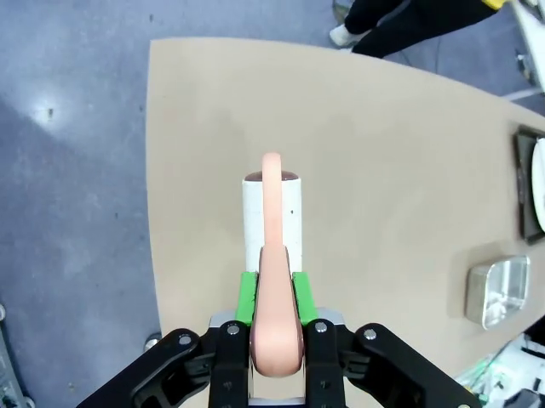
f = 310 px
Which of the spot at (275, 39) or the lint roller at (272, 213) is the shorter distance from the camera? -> lint roller at (272, 213)
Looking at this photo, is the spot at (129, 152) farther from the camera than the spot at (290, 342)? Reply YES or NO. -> YES
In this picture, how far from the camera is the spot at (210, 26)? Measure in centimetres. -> 121.5
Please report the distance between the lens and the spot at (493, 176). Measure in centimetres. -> 52.3
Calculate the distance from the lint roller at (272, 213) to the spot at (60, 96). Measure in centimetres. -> 132.1
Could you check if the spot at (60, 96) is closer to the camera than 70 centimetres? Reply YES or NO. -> NO
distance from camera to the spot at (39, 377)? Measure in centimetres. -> 96.3
